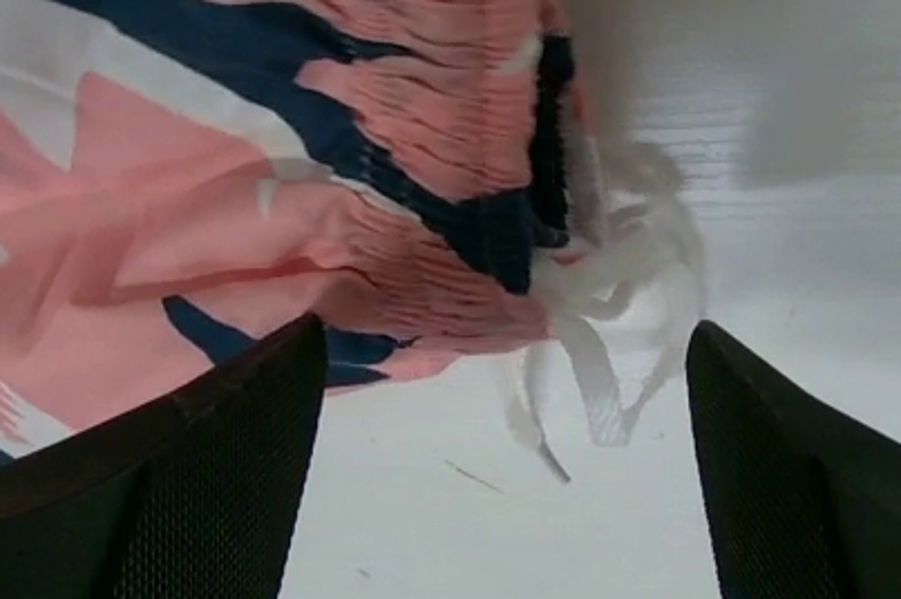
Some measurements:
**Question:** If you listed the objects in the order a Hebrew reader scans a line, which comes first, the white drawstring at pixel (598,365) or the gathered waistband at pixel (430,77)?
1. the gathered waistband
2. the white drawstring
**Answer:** 2

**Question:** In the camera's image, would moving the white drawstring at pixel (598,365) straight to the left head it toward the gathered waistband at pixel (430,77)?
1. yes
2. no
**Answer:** 1

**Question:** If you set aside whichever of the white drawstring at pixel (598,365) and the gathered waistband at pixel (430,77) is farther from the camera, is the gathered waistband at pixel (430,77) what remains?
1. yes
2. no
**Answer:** 1

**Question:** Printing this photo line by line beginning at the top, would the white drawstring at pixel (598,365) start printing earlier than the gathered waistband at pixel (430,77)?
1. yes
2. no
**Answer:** 2

